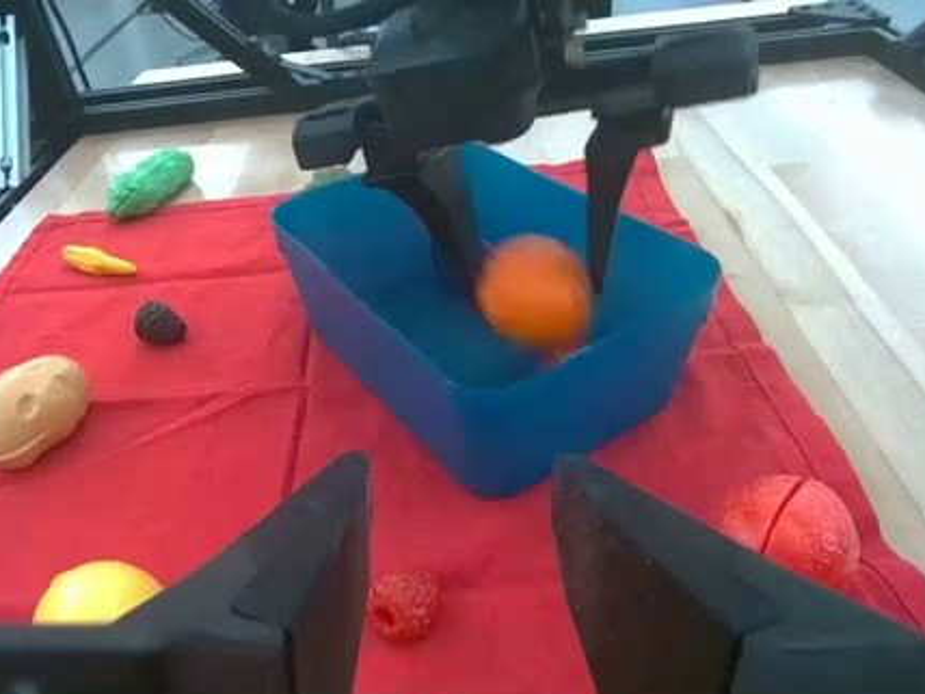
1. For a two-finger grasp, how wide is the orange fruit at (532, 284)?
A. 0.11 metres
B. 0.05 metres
B
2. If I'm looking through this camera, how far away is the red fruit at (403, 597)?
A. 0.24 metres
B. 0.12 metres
A
